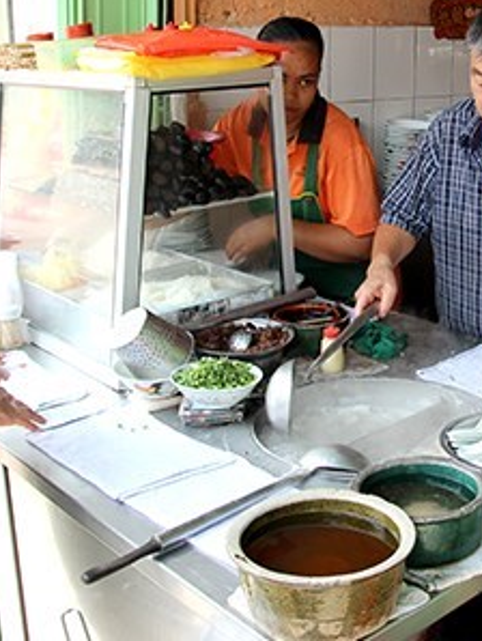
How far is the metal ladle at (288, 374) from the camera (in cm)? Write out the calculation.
Edges: (374, 303), (276, 429)
Actual size ≈ 29.9 cm
Size in the image = sqrt((374 - 276)^2 + (429 - 303)^2) = 160 px
Focal length ≈ 940 px
Distance from the camera = focal length * actual size / size in the image = 940 * 29.9 / 160 = 175.7 cm
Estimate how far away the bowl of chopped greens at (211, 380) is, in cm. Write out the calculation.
Edges: (171, 378), (262, 378)
Actual size ≈ 17.5 cm
Size in the image = 262 - 171 = 91 px
Distance from the camera = focal length * actual size / size in the image = 940 * 17.5 / 91 = 180.8 cm
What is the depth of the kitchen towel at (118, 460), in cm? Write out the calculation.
Edges: (28, 437), (234, 459)
Actual size ≈ 37.7 cm
Size in the image = sqrt((234 - 28)^2 + (459 - 437)^2) = 207 px
Distance from the camera = focal length * actual size / size in the image = 940 * 37.7 / 207 = 171.2 cm
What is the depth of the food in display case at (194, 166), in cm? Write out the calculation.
Edges: (144, 189), (256, 189)
Actual size ≈ 24.7 cm
Size in the image = 256 - 144 = 112 px
Distance from the camera = focal length * actual size / size in the image = 940 * 24.7 / 112 = 207.3 cm
